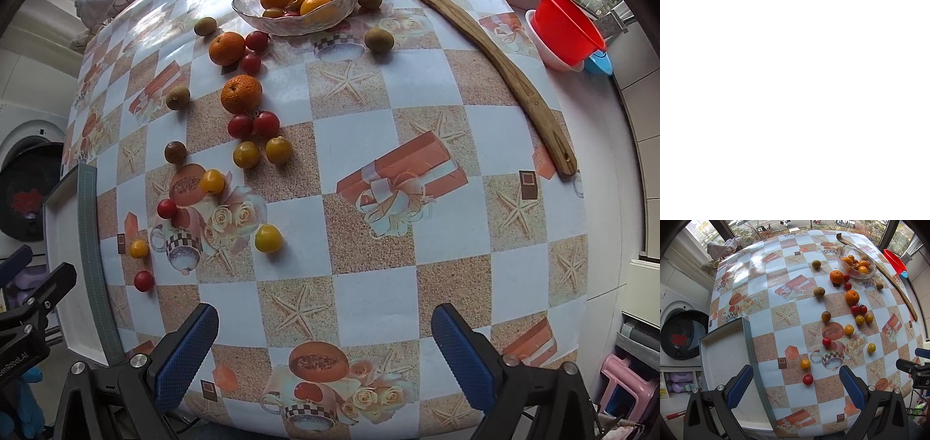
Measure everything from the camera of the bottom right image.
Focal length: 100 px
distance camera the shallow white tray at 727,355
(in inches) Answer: Around 9.6 in.
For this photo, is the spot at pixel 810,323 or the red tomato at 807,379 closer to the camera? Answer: The red tomato at 807,379.
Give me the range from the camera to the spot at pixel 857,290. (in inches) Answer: Around 9.1 in.
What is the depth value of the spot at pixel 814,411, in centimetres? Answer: Around 19.8 cm.
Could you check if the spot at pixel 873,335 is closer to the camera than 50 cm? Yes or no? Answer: Yes.
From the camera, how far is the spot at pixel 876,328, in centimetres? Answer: Around 20.9 cm.
